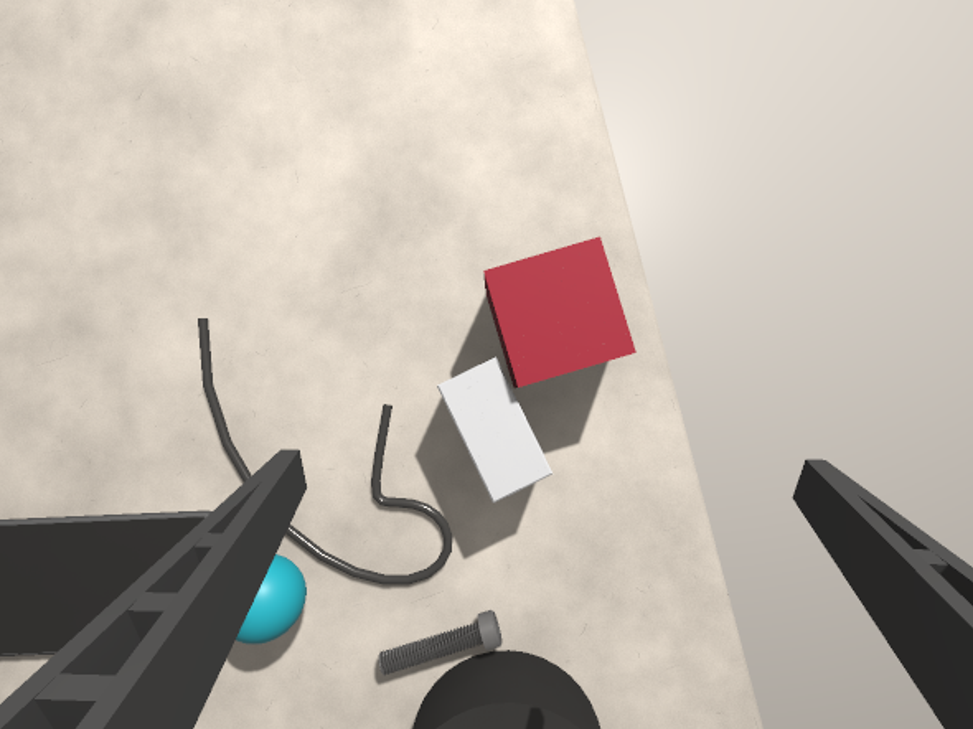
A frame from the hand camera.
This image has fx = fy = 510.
Query: In this wrist-cam shot, is the block at (495, 429) right of the fingers?
a. No
b. Yes
Result: a
Query: Which way should I jog the tool to line it up with the ball, left or right?
a. left
b. right
Result: a
Query: Quick one: gripper-relative move to the phone, all three components?
a. 25.5 centimeters left, then 15.9 centimeters down, then 10.6 centimeters forward
b. 25.5 centimeters right, then 15.9 centimeters down, then 10.6 centimeters forward
c. 25.5 centimeters right, then 15.9 centimeters up, then 10.6 centimeters forward
d. 25.5 centimeters left, then 15.9 centimeters up, then 10.6 centimeters forward
Result: a
Query: For a straight-on approach to the bolt, what lateral and vertical repositioning does the gripper need first?
a. 4.0 centimeters left, then 18.5 centimeters down
b. 4.0 centimeters left, then 18.5 centimeters up
c. 4.0 centimeters right, then 18.5 centimeters down
d. 4.0 centimeters right, then 18.5 centimeters up
Result: a
